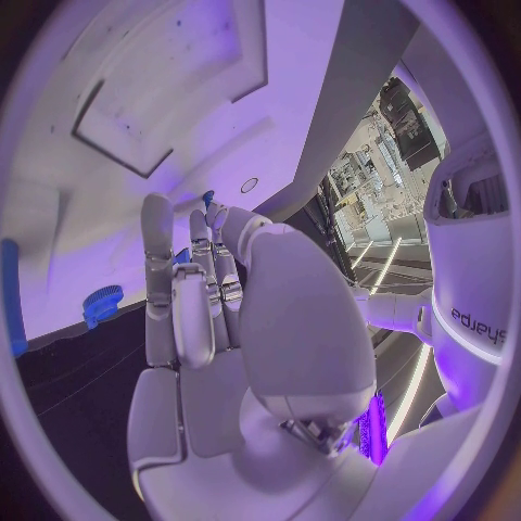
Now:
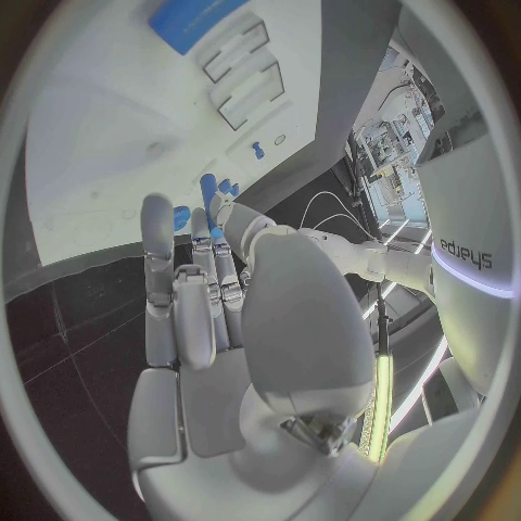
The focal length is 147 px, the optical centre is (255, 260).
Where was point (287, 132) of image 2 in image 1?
[260, 175]
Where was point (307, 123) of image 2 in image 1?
[289, 160]
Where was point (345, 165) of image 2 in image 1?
[317, 203]
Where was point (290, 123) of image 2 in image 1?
[266, 160]
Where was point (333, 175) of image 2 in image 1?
[306, 214]
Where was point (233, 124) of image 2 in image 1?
[142, 169]
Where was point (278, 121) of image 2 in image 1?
[248, 156]
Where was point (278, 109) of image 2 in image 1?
[249, 133]
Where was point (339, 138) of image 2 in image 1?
[317, 176]
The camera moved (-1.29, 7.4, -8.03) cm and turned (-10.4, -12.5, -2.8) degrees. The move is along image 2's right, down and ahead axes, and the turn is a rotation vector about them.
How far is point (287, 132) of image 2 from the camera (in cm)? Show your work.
In image 1: (260, 175)
Lens distortion: too large to triangulate
Depth by eye: about 21.5 cm
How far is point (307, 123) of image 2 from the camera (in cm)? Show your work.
In image 1: (289, 160)
Lens distortion: too large to triangulate
Depth by eye: about 21.4 cm
